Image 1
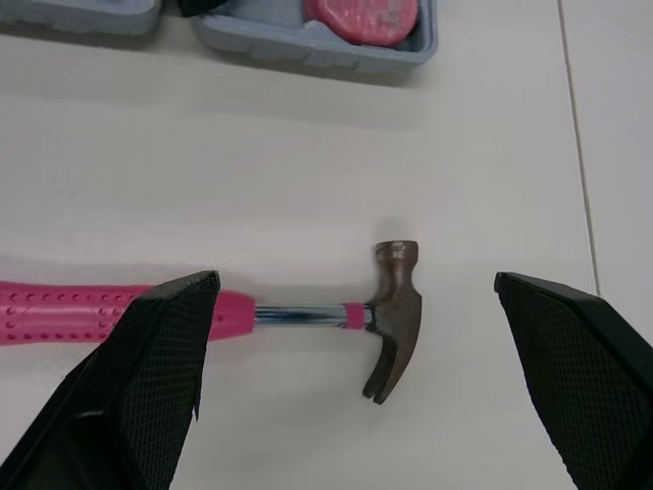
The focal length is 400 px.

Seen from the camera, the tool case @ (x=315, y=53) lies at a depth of 17.9 cm.
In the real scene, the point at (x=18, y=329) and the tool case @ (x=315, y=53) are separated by 15.8 cm, point to point.
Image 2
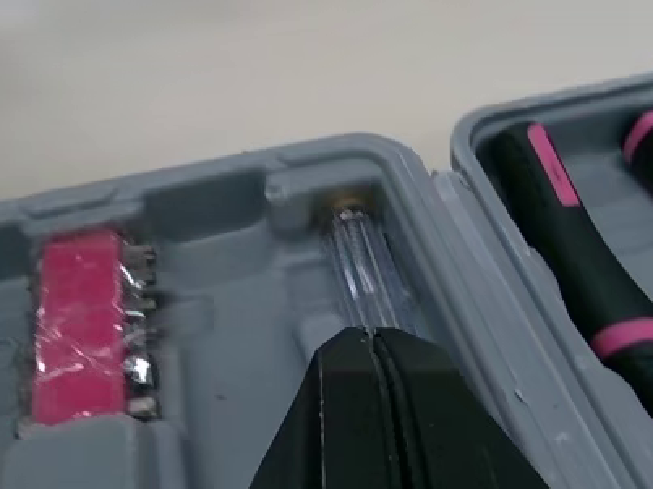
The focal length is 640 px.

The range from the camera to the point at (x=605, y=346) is 11.1 cm.
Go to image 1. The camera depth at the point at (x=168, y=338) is 7.0 cm.
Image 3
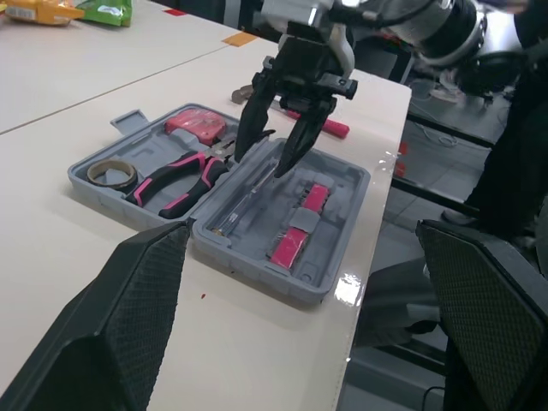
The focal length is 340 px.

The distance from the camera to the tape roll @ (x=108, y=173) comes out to 30.5 cm.
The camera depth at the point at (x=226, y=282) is 25.4 cm.
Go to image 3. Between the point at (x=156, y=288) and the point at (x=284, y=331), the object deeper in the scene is the point at (x=284, y=331).
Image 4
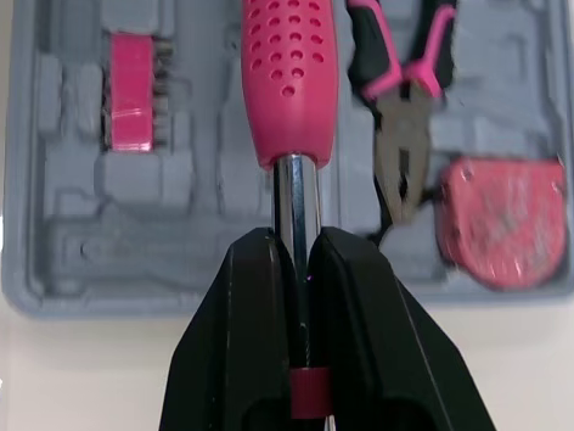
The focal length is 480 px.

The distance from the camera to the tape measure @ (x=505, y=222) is 20.5 cm.
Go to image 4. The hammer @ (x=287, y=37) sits 10.4 cm from the camera.
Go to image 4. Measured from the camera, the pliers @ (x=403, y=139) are 20.1 cm away.
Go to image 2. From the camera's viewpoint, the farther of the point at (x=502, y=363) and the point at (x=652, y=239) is the point at (x=652, y=239).
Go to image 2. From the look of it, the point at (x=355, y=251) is 13.4 cm from the camera.
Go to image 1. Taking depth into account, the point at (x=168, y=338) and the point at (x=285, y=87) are 14.2 cm apart.
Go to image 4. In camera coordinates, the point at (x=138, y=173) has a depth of 17.7 cm.
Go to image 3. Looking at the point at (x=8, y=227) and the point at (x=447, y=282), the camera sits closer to the point at (x=447, y=282).
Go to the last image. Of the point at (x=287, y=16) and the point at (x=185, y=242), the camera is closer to the point at (x=287, y=16).
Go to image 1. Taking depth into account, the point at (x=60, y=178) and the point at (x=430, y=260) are 16.1 cm apart.
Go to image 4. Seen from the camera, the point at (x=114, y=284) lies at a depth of 17.9 cm.
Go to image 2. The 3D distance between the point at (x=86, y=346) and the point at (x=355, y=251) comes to 5.6 cm.
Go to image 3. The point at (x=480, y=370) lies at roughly 7.2 cm from the camera.
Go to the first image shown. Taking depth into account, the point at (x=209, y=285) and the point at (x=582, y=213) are 23.4 cm apart.
